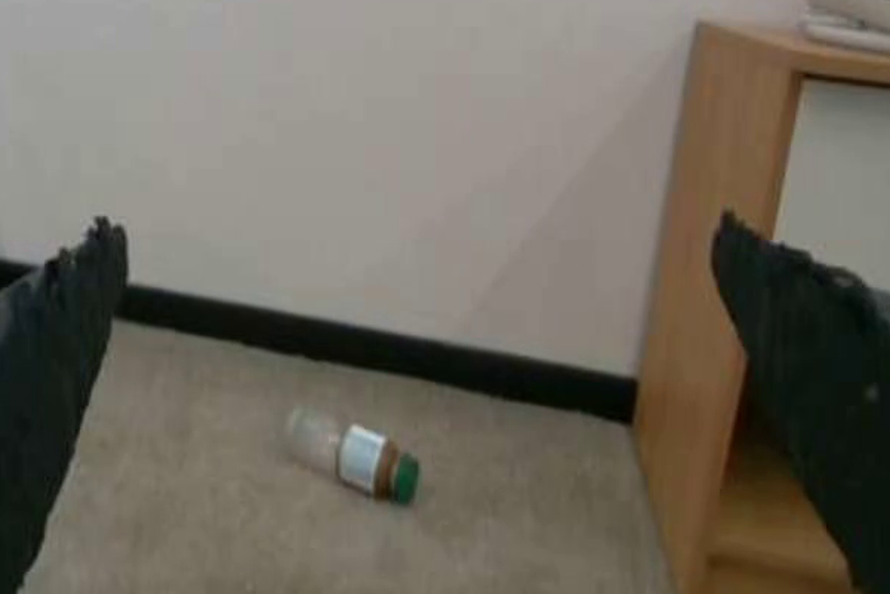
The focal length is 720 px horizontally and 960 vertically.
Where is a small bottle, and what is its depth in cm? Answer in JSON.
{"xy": [366, 461], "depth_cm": 84.5}
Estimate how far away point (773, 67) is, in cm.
63.8
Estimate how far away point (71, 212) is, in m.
1.112
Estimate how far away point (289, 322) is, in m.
1.091
